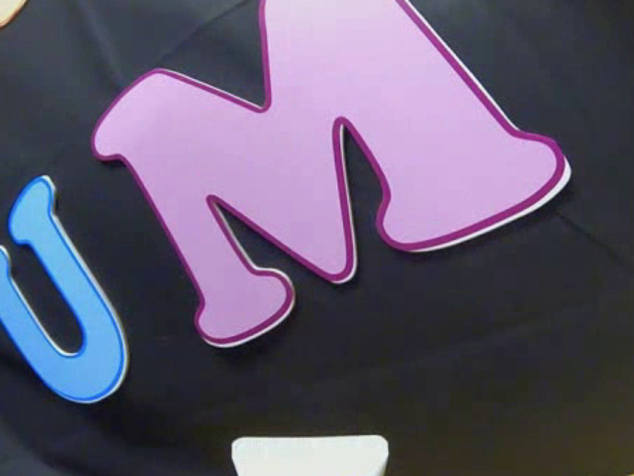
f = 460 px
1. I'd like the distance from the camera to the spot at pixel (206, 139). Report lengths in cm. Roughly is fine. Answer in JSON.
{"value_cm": 39}
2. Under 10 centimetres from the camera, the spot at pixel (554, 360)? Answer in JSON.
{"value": false}
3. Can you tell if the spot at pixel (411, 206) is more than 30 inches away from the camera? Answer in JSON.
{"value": false}
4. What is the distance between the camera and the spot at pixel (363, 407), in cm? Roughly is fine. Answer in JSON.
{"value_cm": 40}
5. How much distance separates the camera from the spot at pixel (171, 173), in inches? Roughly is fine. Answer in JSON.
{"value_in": 16}
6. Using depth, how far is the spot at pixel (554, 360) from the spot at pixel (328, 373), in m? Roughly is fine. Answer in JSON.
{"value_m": 0.20}
